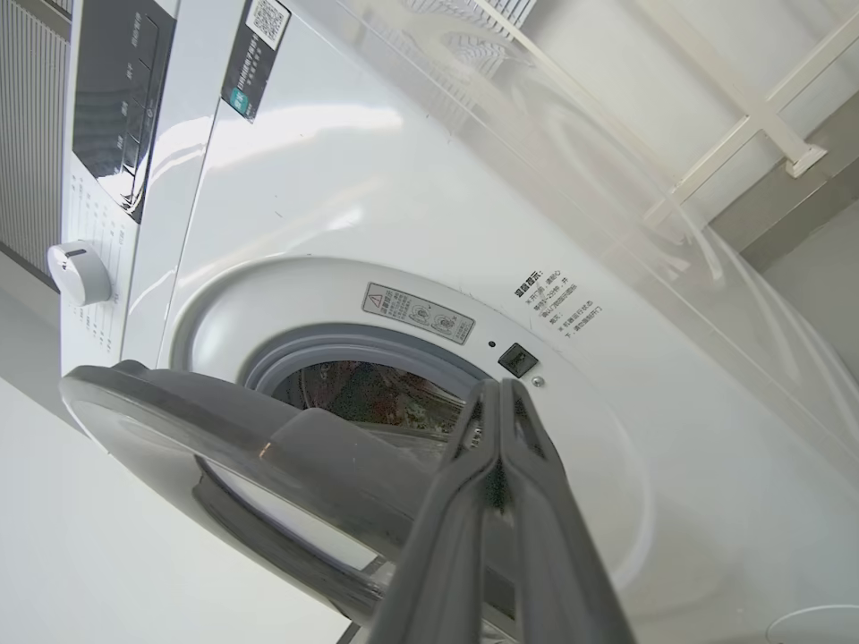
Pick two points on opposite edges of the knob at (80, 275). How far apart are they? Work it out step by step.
Physical size ≈ 5.3 cm
Edge pixels: (68, 243), (91, 304)
Size in pixels = √((91 − 68)² + (304 − 243)²) = 65 px
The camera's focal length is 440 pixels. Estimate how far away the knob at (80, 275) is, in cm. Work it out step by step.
Distance from the camera = focal length × physical size ÷ size in pixels = 440 × 5.3 ÷ 65 = 35.9 cm
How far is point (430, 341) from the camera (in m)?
0.322
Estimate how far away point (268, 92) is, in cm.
24.0
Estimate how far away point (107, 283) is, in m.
0.362
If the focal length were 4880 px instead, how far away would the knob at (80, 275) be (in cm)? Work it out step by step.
Distance from the camera = focal length × physical size ÷ size in pixels = 4880 × 5.3 ÷ 65 = 397.9 cm
